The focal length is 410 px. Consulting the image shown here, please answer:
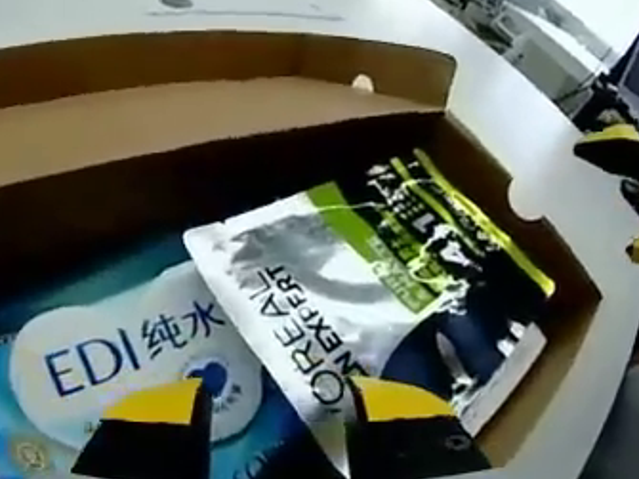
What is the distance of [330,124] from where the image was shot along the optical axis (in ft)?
0.589

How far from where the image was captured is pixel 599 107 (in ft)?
2.493

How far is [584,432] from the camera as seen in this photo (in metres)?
0.244

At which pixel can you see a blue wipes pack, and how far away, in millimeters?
[105,361], 134 millimeters

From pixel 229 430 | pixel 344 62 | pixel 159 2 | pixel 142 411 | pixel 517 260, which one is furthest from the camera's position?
pixel 159 2

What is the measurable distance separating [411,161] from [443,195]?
1.12 inches

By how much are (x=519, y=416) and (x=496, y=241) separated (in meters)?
0.102

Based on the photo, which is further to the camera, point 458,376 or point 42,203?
point 458,376

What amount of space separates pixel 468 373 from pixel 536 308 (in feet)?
0.221

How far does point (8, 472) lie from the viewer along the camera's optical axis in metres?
0.090

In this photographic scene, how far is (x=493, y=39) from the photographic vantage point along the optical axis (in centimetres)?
369.5

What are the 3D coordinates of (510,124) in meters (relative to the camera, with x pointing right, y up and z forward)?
(0.276, 0.156, 0.514)

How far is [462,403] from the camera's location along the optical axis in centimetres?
14.7

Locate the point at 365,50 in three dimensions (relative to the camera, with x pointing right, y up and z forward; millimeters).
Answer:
(37, 140, 278)

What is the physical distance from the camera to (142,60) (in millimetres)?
238

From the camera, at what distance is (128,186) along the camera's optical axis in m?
0.133

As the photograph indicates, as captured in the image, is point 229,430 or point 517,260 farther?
point 517,260

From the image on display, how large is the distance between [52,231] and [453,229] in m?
0.187
